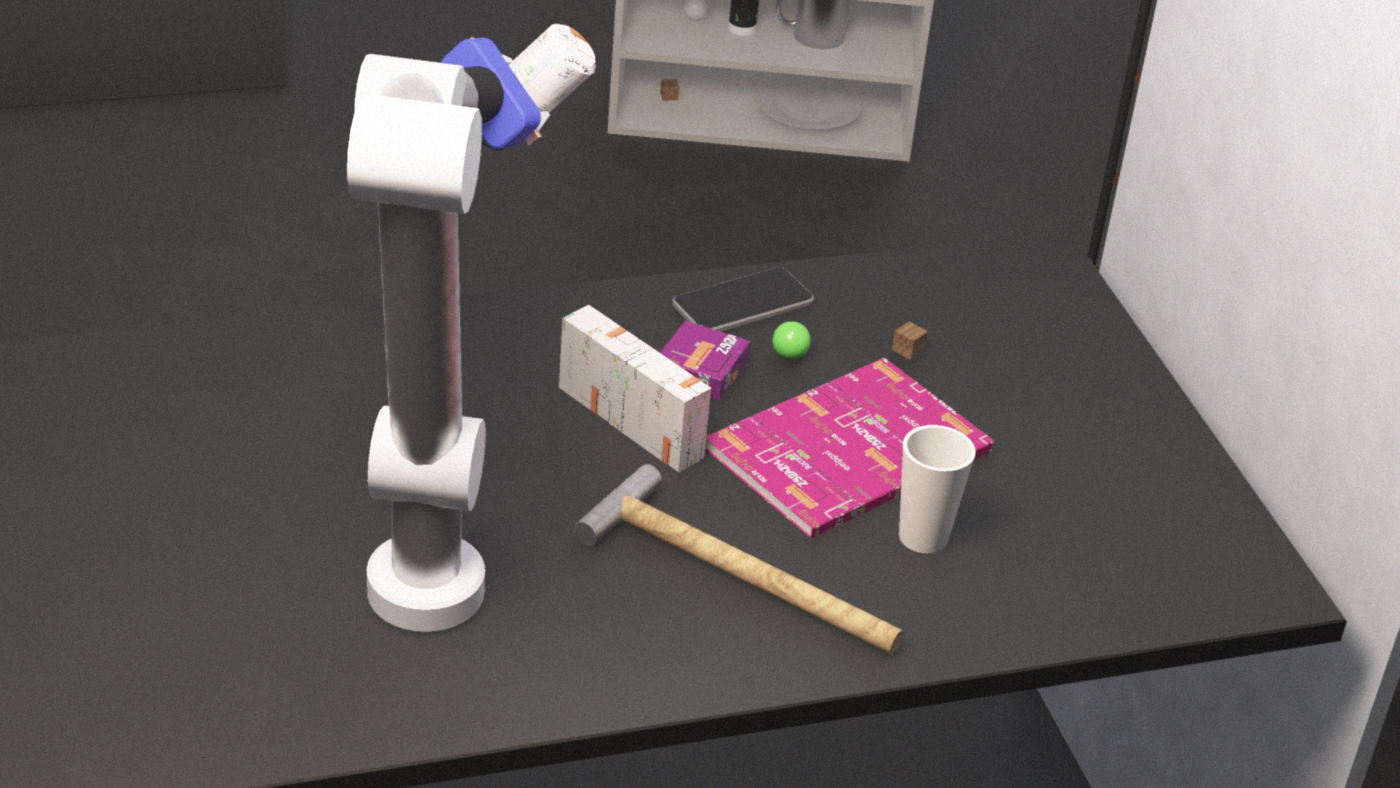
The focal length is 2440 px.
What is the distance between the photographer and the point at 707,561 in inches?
90.54

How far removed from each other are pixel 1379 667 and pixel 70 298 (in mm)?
2152

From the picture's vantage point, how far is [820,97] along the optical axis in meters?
4.345

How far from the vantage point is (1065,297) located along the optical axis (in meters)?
2.712

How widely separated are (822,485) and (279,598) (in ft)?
1.773

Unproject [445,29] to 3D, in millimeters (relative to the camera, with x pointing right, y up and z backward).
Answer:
(-466, 668, -4468)

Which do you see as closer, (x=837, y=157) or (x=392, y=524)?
(x=392, y=524)

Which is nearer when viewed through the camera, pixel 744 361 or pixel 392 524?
pixel 392 524

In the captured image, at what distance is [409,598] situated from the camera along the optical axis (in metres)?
2.191

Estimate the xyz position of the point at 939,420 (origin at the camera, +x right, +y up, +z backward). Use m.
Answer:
(0.245, -0.027, -2.494)

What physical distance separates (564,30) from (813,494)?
1.739ft

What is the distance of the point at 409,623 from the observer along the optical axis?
2199mm

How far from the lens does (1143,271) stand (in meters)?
2.772

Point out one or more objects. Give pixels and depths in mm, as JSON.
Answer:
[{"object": "box", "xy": [708, 355], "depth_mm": 2528}, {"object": "book", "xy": [836, 445], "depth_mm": 2448}]

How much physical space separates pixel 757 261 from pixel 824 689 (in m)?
1.824

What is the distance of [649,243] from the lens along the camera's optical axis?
3.967 m

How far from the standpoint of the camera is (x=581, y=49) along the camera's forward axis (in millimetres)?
2458

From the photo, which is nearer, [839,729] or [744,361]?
[744,361]
